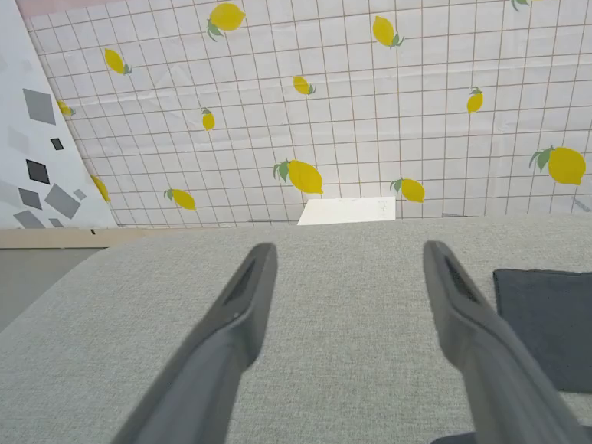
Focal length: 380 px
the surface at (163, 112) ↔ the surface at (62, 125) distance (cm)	28.7
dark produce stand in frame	0
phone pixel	no phone visible
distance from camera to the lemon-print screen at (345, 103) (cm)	82.8
